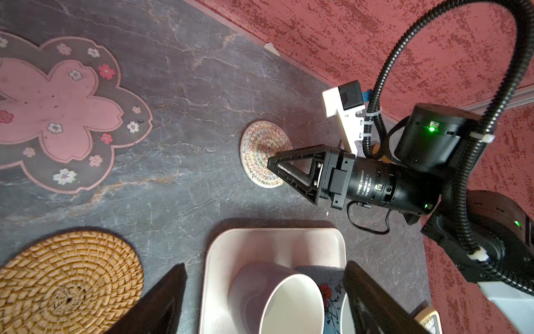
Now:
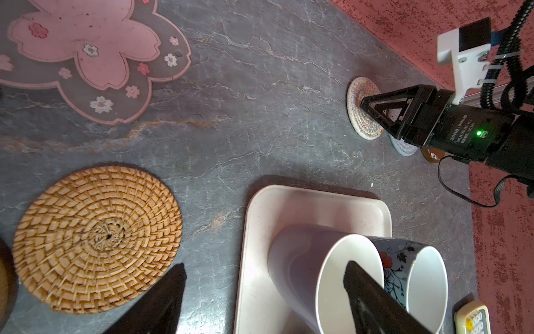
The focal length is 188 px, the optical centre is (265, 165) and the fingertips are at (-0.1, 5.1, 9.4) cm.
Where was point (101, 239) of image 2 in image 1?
[61, 304]
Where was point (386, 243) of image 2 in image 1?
[329, 274]
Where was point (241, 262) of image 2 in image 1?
[202, 305]
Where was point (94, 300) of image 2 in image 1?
out of view
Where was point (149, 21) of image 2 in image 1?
[113, 95]
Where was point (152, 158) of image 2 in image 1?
[114, 218]
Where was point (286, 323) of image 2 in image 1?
out of view
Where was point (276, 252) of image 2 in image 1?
[235, 293]
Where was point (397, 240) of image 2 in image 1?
[338, 271]
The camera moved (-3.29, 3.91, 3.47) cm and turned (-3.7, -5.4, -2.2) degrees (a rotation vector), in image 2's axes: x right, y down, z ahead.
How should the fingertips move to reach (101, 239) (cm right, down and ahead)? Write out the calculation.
In image 1: (61, 304)
Lens distortion: small, but non-square pixels can throw off triangulation
Depth by eye ≈ 15.2 cm
Right of the camera ≈ -13.2 cm
Down from the camera ≈ 5.6 cm
From the fingertips = (right, down, depth) − fingertips = (-13.2, 5.6, 15.2) − (-0.1, 5.1, 9.4) = (-13.1, 0.5, 5.8) cm
Between the fingers? no
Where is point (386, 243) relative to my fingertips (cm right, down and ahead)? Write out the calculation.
In image 1: (329, 274)
Lens distortion: small
With the camera's turn undone = (329, 274) rotated by (3.7, 5.4, 2.2) degrees = (343, 265)
Parallax in x = 343 − 386 = -43 px
Pixels from centre = 343 − 265 = 78 px
Depth = (focal length × move right − pixels from centre × move ahead) ÷ parallax = (188 × (-3.29) − 78 × 3.47) ÷ (-43) = (-618.52 − 270.66) ÷ (-43) = -889.18 ÷ (-43) = 20.7 cm
Right of the camera ≈ 13.4 cm
Down from the camera ≈ 8.0 cm
From the fingertips = (right, down, depth) − fingertips = (13.4, 8.0, 20.7) − (-0.1, 5.1, 9.4) = (13.5, 2.9, 11.3) cm
Between the fingers? no
